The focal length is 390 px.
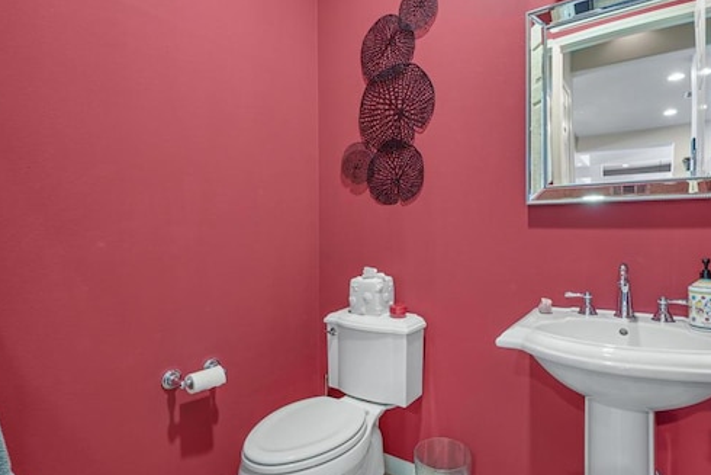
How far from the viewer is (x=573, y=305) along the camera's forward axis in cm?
122

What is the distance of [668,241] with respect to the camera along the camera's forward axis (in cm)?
107

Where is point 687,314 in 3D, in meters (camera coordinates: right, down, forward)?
(0.96, 0.22, 1.04)

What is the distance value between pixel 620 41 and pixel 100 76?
161 cm

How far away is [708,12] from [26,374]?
6.99 feet

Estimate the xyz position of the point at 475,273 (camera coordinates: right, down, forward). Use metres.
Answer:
(0.46, 0.14, 1.43)

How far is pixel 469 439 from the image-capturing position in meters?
1.48

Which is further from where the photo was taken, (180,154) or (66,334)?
(180,154)

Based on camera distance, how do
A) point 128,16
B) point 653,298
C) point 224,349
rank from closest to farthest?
point 653,298
point 128,16
point 224,349

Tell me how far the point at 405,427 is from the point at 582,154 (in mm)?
1298

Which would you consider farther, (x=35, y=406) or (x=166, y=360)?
(x=166, y=360)

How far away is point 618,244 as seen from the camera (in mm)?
1150

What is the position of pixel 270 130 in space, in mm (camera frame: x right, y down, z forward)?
(-348, -455, 1685)

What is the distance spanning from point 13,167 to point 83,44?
0.41m

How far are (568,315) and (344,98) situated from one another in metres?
1.30

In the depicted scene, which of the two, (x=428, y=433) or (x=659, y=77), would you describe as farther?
(x=428, y=433)

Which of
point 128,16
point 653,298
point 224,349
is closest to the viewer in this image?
point 653,298

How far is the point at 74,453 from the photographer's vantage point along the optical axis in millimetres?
1223

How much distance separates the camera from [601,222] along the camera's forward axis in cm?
118

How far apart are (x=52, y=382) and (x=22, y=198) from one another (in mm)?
518

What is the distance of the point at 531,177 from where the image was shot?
1284mm

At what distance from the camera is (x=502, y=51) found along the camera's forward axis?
1.35m

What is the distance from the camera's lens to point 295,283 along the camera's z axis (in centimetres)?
181
